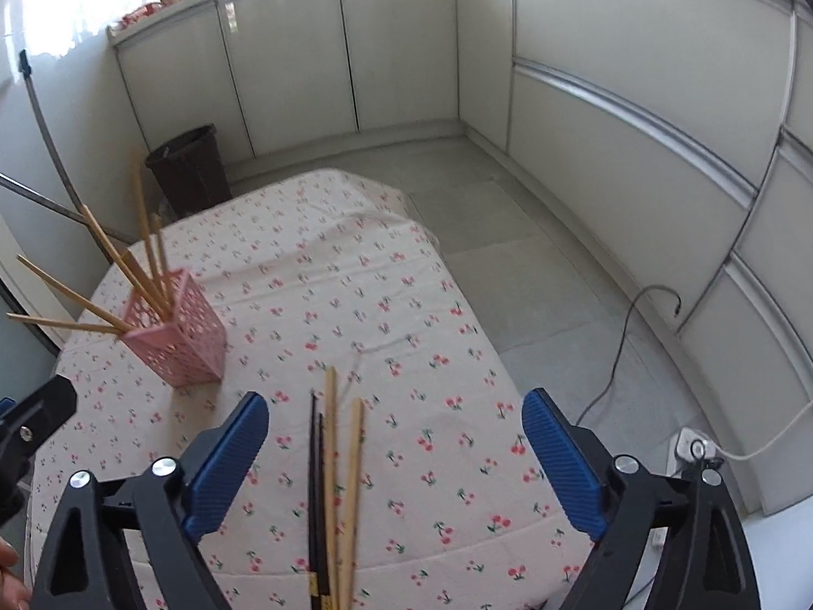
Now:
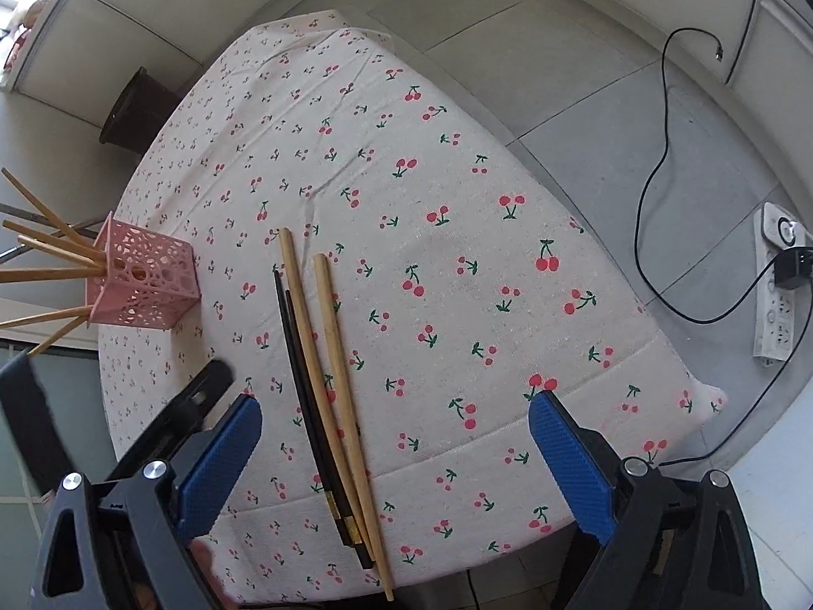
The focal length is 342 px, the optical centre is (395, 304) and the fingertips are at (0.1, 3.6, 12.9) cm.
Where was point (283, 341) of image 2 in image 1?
[305, 449]
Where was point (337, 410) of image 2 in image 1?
[340, 513]
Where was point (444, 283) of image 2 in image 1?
[448, 447]
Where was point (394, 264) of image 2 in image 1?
[416, 425]
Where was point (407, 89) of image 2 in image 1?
[453, 304]
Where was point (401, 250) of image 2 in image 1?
[423, 417]
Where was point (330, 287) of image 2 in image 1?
[361, 424]
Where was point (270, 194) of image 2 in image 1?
[323, 333]
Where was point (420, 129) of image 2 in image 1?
[455, 339]
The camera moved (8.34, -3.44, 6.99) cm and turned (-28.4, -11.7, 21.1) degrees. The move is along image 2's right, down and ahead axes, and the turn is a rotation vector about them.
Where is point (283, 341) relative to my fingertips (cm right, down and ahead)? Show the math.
In image 1: (305, 449)
Lens distortion: small
Corrected for the turn = (305, 449) rotated by (28.4, 11.7, -21.1) degrees = (403, 281)
Shift in x = 403 - 283 = 120 px
Pixels from centre = 403 - 395 = 8 px
Depth = (focal length × move right - pixels from centre × move ahead) / shift = (342 × 8.34 - 8 × 6.99) / 120 = (2852.28 - 55.92) / 120 = 2796.36 / 120 = 23.3 cm
Right of the camera ≈ -7.9 cm
Down from the camera ≈ 2.6 cm
Offset = (right, down, depth) - fingertips = (-7.9, 2.6, 23.3) - (0.1, 3.6, 12.9) = (-8.0, -1.0, 10.4) cm
Would the fingertips close on that exact spot? no
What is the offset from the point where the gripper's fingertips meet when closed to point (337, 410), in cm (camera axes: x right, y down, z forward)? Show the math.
In image 1: (340, 513)
Lens distortion: large, but it has little effect on this depth
Corrected for the turn = (340, 513) rotated by (28.4, 11.7, -21.1) degrees = (452, 318)
Shift in x = 452 - 337 = 115 px
Pixels from centre = 452 - 395 = 57 px
Depth = (focal length × move right - pixels from centre × move ahead) / shift = (342 × 8.34 - 57 × 6.99) / 115 = (2852.28 - 398.43) / 115 = 2453.85 / 115 = 21.3 cm
Right of the camera ≈ -3.8 cm
Down from the camera ≈ 6.9 cm
Offset = (right, down, depth) - fingertips = (-3.8, 6.9, 21.3) - (0.1, 3.6, 12.9) = (-3.9, 3.3, 8.4) cm
Would the fingertips close on that exact spot? no
